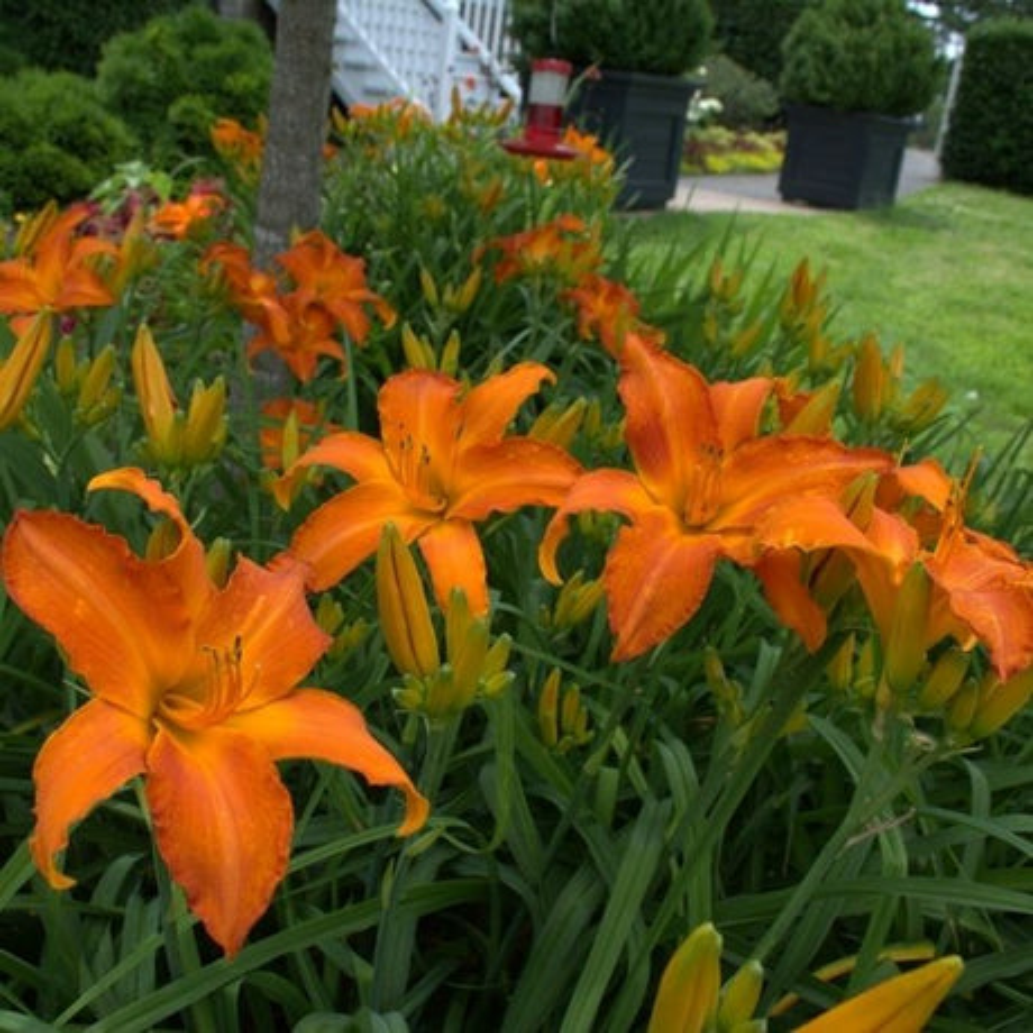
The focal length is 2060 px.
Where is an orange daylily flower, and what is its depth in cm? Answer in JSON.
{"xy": [701, 492], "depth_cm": 81.3}
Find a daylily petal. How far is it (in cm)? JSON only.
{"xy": [221, 825], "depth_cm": 75.6}
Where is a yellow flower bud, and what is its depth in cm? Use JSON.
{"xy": [405, 609], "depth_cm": 79.3}
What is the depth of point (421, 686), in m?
0.796
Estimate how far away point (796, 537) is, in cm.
78.0
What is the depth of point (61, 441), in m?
0.916
